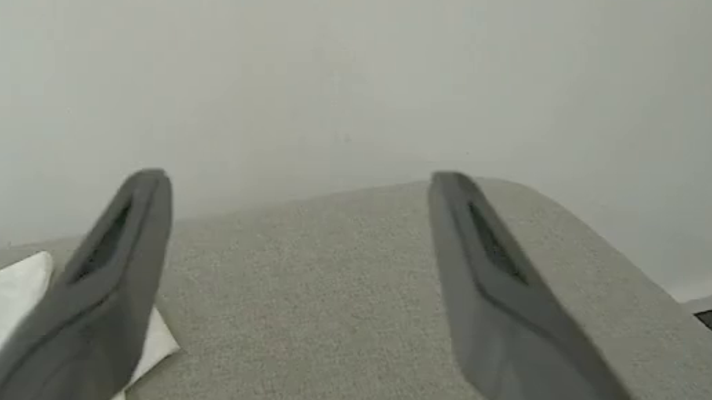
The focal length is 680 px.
Depth reading at the spot at pixel x=665, y=175 in cm?
76.4
Quick one: depth of the spot at pixel x=44, y=399 in cm?
7.3
Is it more than 90cm from the camera to the spot at pixel x=135, y=97?
no
Distance, the spot at pixel x=665, y=175 to the spot at pixel x=378, y=8 in cm?
39.1
By how much does the camera's distance to the spot at pixel x=599, y=204 exceed its distance to the spot at pixel x=378, y=8 in cm?
18.3
Depth ordering question: the spot at pixel x=596, y=214 in front of the spot at pixel x=89, y=102 relative to the camera?
no
In the actual world, the spot at pixel x=135, y=97 is how far from the spot at pixel x=599, y=204 in cm?
49.8
